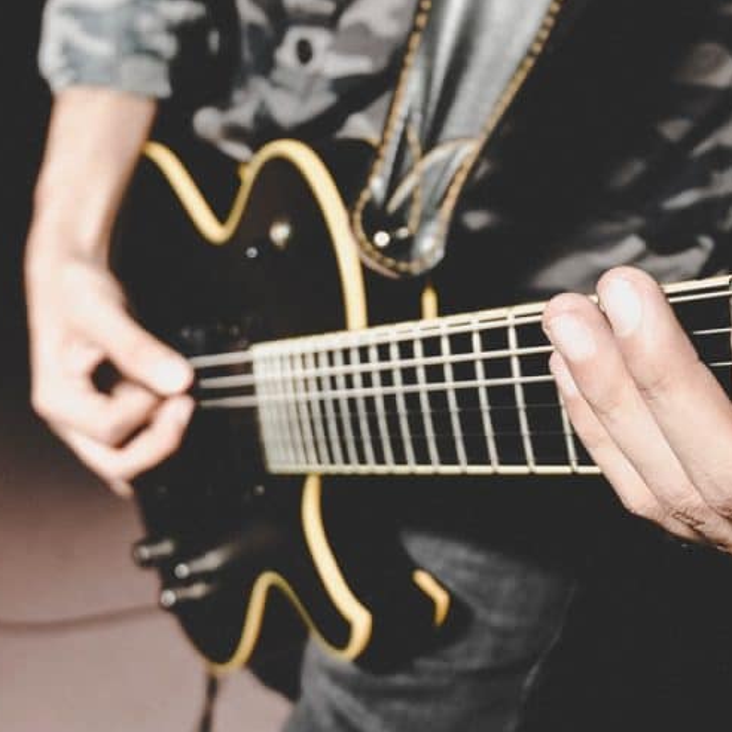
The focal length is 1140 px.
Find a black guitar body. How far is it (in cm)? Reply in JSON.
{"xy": [222, 475], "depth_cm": 70.9}
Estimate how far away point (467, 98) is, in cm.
58.3
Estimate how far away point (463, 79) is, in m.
0.58
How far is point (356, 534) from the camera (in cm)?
63.2
